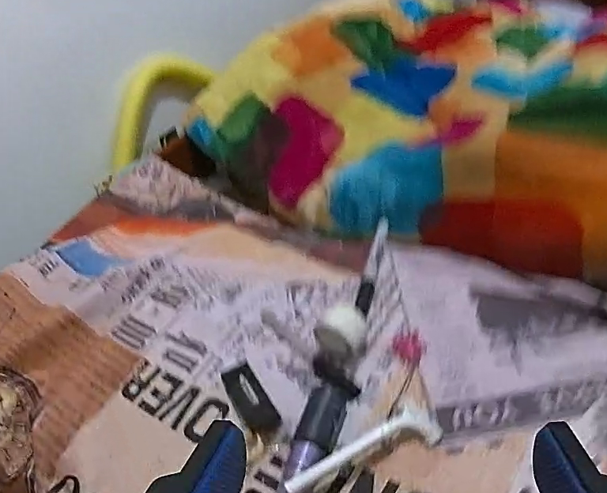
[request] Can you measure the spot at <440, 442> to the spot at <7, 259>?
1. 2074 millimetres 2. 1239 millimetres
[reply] 2
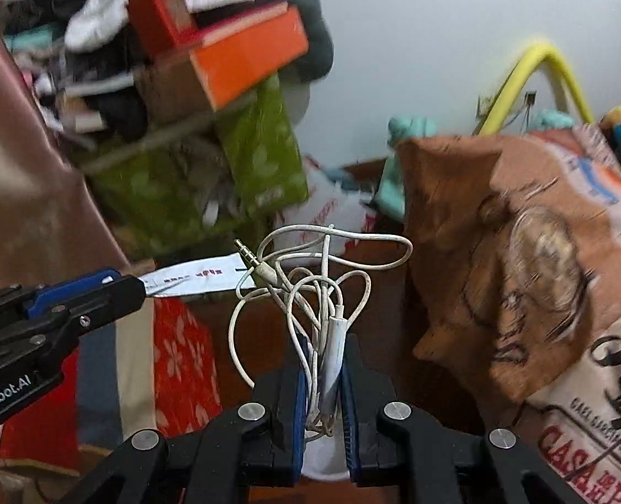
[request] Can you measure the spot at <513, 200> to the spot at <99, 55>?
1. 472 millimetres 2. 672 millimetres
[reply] 2
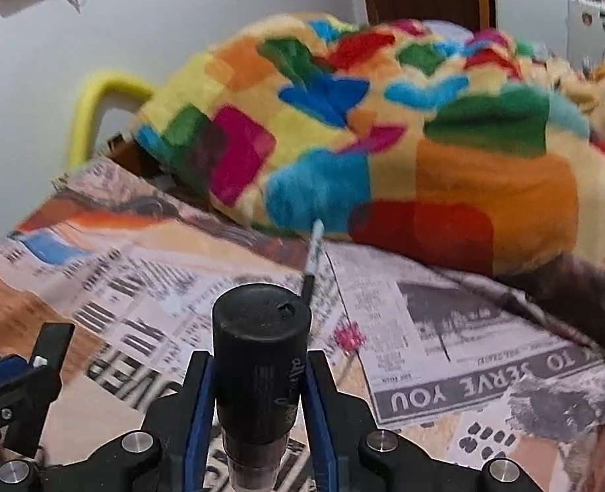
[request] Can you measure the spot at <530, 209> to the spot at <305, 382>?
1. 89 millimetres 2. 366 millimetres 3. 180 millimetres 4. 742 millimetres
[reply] 2
